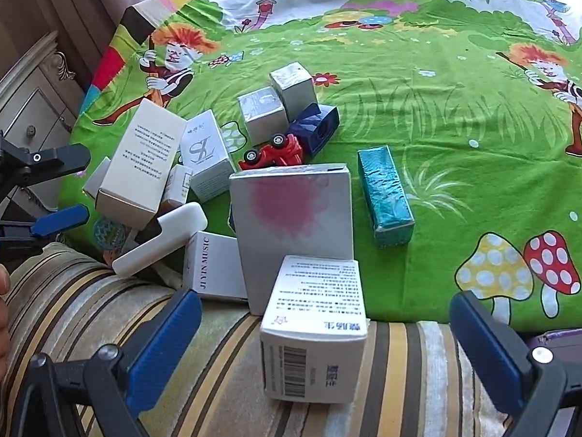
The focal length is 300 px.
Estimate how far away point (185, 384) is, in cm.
11.4
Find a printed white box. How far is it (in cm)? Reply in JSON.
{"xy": [204, 152], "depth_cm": 24.3}
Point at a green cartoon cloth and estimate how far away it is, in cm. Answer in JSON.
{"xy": [526, 119], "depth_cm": 26.7}
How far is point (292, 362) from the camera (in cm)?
10.1
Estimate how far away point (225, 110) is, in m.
0.335
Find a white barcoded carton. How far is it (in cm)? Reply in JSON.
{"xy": [314, 322], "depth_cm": 10.4}
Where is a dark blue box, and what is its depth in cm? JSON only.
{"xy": [316, 123], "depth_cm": 26.0}
